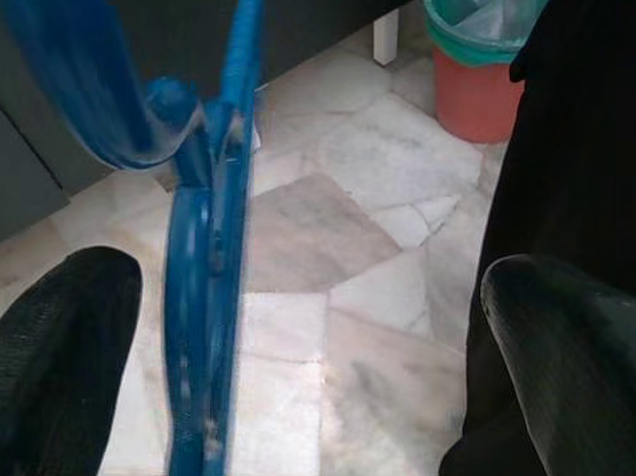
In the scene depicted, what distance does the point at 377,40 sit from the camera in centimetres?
115.2

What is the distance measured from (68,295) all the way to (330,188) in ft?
3.133

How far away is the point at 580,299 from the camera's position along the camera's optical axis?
3.08 inches

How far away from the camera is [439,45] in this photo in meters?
0.921

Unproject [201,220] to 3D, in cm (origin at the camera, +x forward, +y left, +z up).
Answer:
(11.6, 2.5, 0.4)

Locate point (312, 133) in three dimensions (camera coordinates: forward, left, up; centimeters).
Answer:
(109.7, 1.2, 21.3)

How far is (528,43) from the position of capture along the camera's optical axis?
444 millimetres

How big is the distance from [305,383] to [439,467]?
0.731 ft

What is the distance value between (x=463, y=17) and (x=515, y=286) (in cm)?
103.3

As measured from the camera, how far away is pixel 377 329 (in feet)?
2.852

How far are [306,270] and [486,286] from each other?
83.3 cm

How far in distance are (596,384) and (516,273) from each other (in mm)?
27

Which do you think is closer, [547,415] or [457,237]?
[547,415]

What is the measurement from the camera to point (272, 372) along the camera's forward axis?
844 mm

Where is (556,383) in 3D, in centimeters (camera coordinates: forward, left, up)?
(7.9, -3.4, -2.1)

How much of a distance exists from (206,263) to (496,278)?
5.9cm

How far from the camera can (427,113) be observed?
3.601 feet

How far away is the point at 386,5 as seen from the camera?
938mm

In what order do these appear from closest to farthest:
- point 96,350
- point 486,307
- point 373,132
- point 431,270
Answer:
point 96,350 < point 486,307 < point 431,270 < point 373,132

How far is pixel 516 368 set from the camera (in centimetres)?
9.2

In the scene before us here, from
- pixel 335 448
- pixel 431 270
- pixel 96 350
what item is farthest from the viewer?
pixel 431 270

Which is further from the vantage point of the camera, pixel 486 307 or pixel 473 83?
pixel 473 83
